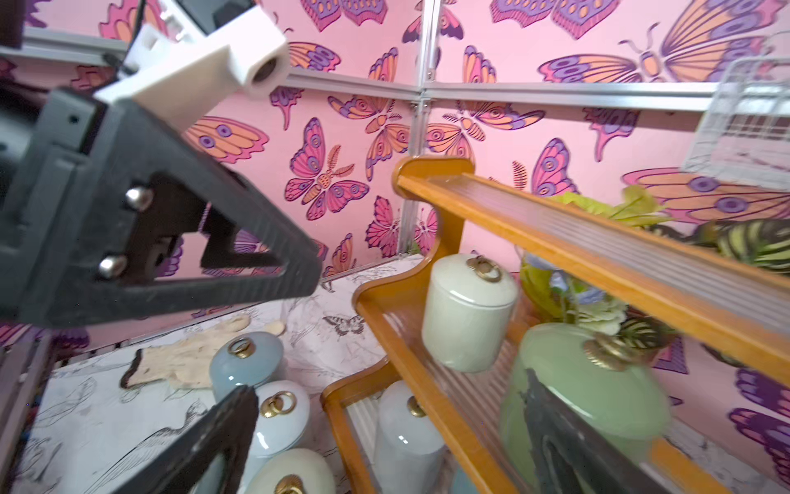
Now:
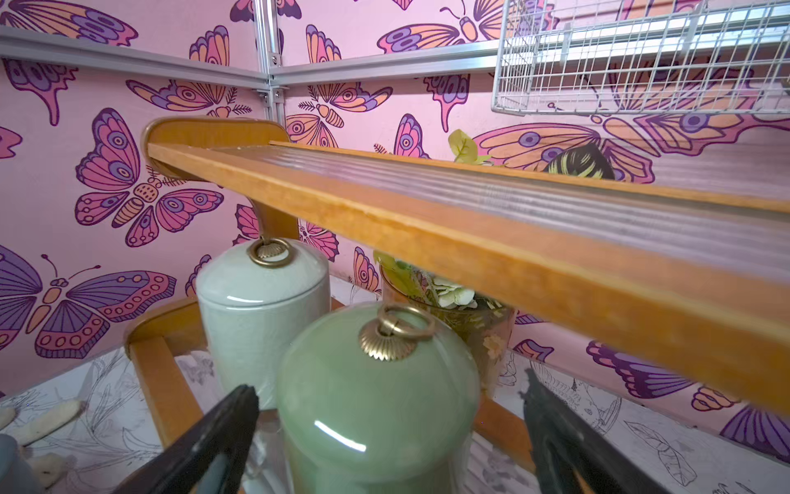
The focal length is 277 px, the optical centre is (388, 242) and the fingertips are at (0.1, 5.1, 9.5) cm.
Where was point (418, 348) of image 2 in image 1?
[628, 369]
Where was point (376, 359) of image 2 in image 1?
[598, 366]
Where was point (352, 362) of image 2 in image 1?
[581, 363]
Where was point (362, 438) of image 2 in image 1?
[590, 408]
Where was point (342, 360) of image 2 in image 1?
[572, 360]
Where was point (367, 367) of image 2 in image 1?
[592, 369]
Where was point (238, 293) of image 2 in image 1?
[470, 295]
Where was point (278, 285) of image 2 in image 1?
[495, 295]
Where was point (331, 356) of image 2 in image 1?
[562, 354]
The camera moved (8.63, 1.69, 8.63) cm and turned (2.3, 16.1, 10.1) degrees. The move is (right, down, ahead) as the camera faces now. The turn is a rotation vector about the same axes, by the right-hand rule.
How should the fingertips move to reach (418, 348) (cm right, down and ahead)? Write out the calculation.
In image 1: (628, 369)
Lens distortion: small
With the camera's turn undone = (628, 369) rotated by (-2.3, -16.1, -10.1) degrees = (534, 328)
Parallax in x = 534 − 418 = 116 px
Pixels from centre = 534 − 388 = 146 px
Depth = (focal length × move right − pixels from centre × move ahead) / parallax = (277 × 8.63 − 146 × 8.63) / 116 = (2390.51 − 1259.98) / 116 = 1130.53 / 116 = 9.7 cm
Right of the camera ≈ 1.1 cm
Down from the camera ≈ 3.5 cm
From the fingertips = (right, down, depth) − fingertips = (1.1, 3.5, 9.7) − (0.1, 5.1, 9.5) = (1.0, -1.6, 0.2) cm
Between the fingers? maybe
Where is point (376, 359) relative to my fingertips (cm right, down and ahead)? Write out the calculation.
In image 1: (598, 366)
Lens distortion: small
With the camera's turn undone = (598, 366) rotated by (-2.3, -16.1, -10.1) degrees = (513, 332)
Parallax in x = 513 − 376 = 137 px
Pixels from centre = 513 − 388 = 125 px
Depth = (focal length × move right − pixels from centre × move ahead) / parallax = (277 × 8.63 − 125 × 8.63) / 137 = (2390.51 − 1078.75) / 137 = 1311.76 / 137 = 9.6 cm
Right of the camera ≈ -0.4 cm
Down from the camera ≈ 3.7 cm
From the fingertips = (right, down, depth) − fingertips = (-0.4, 3.7, 9.6) − (0.1, 5.1, 9.5) = (-0.5, -1.4, 0.1) cm
Between the fingers? maybe
